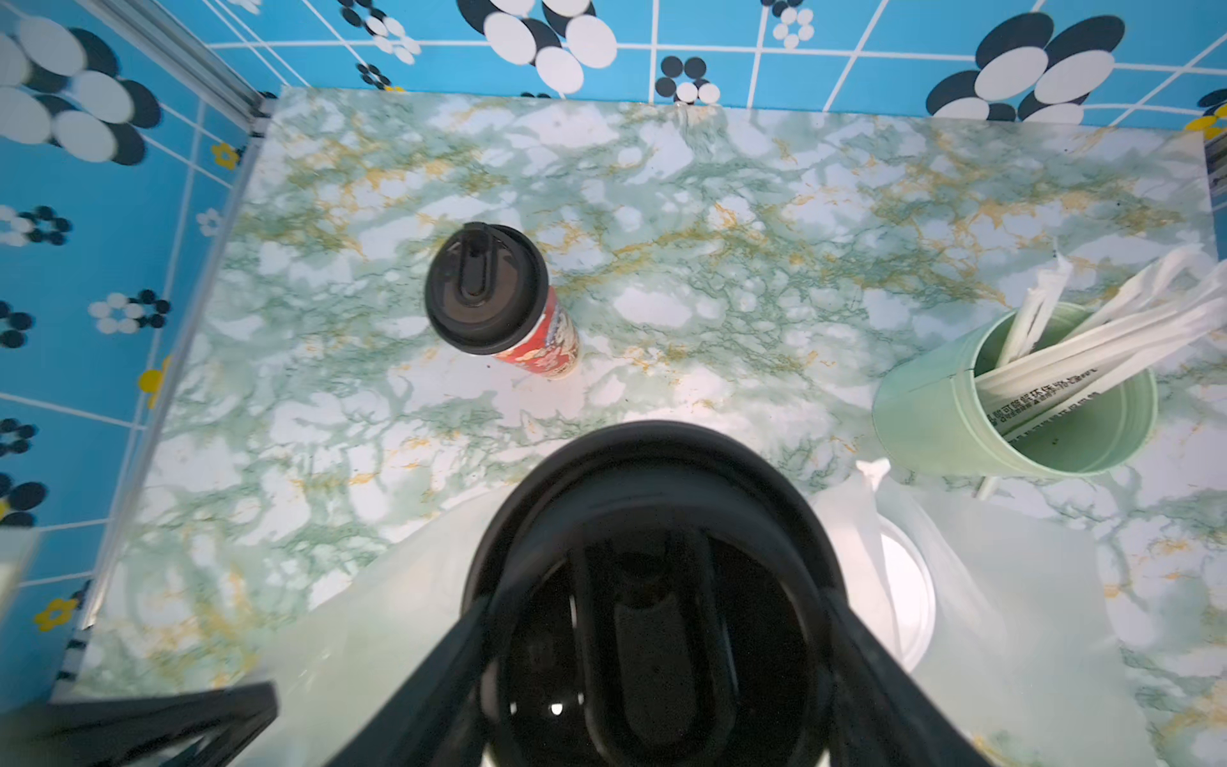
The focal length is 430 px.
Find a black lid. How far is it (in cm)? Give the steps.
Location: (487, 280)
Edge pixels: (454, 345), (517, 231)
Size in the image = sqrt((517 - 454)^2 + (345 - 231)^2) = 130 px
Real size ≈ 8.8 cm
Depth = focal length * real size / size in the image = 430 * 8.8 / 130 = 29.1 cm
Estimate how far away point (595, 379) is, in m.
0.46
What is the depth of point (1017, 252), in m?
0.45
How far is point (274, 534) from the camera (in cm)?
45.1
